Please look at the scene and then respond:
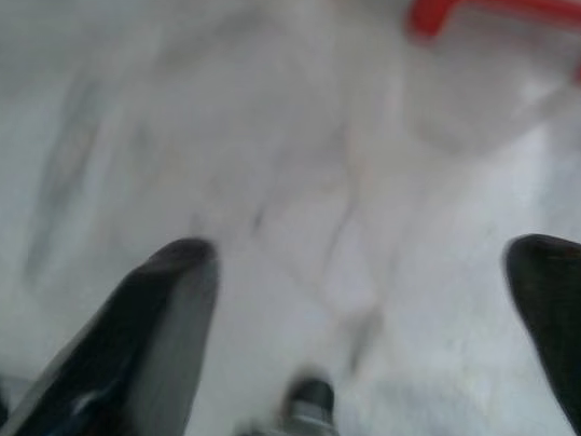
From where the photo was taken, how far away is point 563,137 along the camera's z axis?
75.4 cm

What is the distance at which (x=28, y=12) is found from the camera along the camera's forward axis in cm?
88.5

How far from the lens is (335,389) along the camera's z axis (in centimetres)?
62.9

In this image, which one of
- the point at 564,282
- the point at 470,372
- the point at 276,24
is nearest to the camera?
the point at 564,282

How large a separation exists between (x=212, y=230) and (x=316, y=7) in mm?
471

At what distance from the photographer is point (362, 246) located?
67.3 centimetres

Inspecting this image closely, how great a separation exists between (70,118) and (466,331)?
779mm

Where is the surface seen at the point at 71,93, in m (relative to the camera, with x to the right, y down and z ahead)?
(-0.415, -0.236, 0.842)

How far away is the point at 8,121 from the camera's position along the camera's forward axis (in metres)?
0.848

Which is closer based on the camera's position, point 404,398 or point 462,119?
point 404,398

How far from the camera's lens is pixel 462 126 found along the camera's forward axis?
768 mm

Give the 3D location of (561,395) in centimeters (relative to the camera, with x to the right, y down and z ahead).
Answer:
(5.2, 3.4, 8.3)

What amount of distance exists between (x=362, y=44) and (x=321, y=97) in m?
0.135

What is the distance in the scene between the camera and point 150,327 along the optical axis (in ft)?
0.209

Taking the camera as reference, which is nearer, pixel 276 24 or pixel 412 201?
pixel 412 201

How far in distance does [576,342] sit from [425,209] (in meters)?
0.630

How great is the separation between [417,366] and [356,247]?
0.631 ft

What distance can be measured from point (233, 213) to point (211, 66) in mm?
297

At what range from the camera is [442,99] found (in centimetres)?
79.0

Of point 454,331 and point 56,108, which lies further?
point 56,108

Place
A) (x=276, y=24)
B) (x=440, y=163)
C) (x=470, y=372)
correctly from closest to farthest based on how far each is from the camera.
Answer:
(x=470, y=372), (x=440, y=163), (x=276, y=24)

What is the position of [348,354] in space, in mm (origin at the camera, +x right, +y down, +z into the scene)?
(84, 199, 637)

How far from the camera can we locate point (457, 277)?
0.642m
